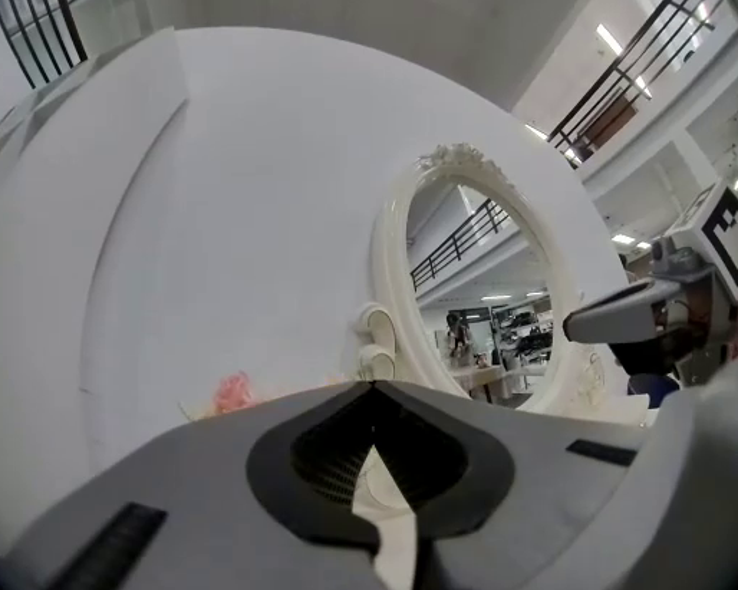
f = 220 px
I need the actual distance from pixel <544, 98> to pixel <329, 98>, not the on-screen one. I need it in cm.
539.6cm
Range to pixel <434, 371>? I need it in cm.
31.5cm
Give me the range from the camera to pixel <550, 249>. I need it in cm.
49.6cm
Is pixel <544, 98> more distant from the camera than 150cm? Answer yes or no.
Yes
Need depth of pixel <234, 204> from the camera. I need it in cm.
36.1cm
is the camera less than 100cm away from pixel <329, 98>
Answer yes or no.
Yes
